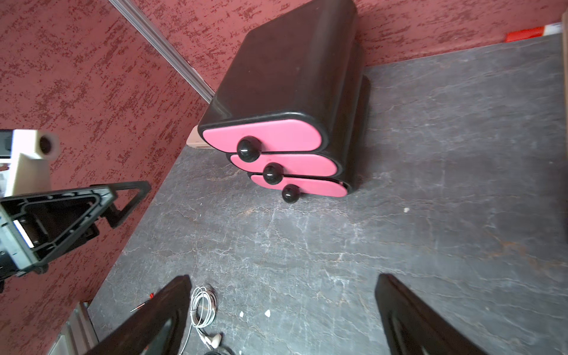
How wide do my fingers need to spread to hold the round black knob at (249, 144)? Probably around 2.8 centimetres.
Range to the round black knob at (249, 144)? Somewhere near 23.5 centimetres.
